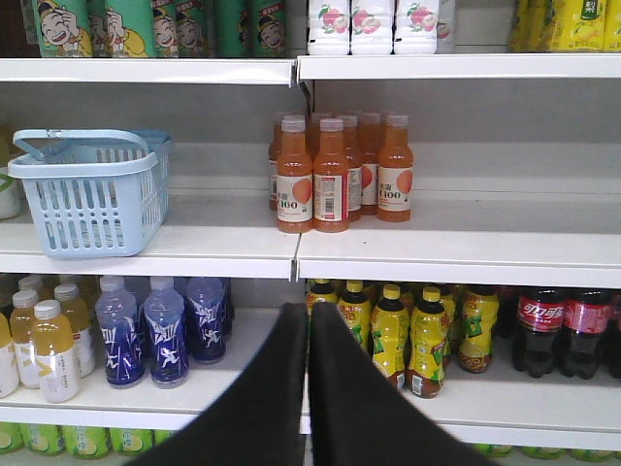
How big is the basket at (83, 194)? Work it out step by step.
True span ≈ 23.2 cm
Edge pixels: (26, 194), (167, 194)
Span in the image = 167 − 26 = 141 px
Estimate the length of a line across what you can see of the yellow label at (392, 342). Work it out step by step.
True span ≈ 5.5 cm
Edge pixels: (374, 342), (405, 342)
Span in the image = 405 − 374 = 31 px
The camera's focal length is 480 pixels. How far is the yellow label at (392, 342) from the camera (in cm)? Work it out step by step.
Distance = focal length × true span / span in the image = 480 × 5.5 / 31 = 85.2 cm
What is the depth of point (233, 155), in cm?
106.1
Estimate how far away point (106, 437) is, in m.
1.074
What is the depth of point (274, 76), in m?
0.659
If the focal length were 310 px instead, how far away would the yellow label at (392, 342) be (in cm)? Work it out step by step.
Distance = focal length × true span / span in the image = 310 × 5.5 / 31 = 55.0 cm
